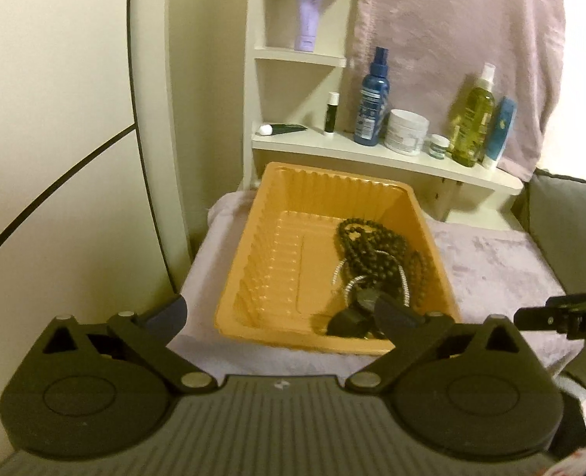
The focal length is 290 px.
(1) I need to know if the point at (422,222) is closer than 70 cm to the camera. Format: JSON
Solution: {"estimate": true}
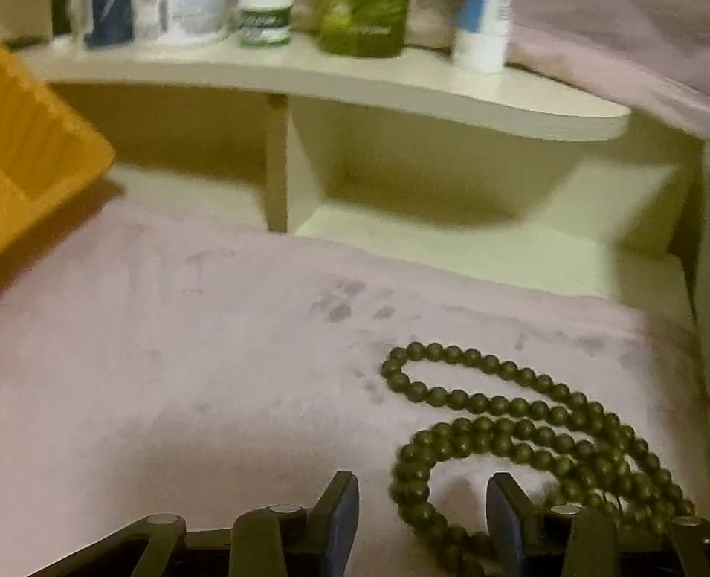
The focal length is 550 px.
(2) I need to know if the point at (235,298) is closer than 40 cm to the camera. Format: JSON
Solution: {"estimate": true}
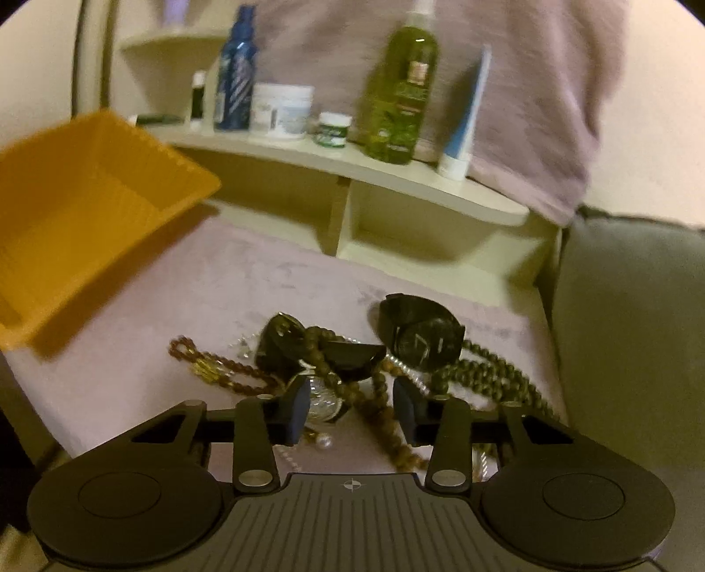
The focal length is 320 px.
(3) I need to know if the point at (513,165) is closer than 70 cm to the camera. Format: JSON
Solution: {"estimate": true}
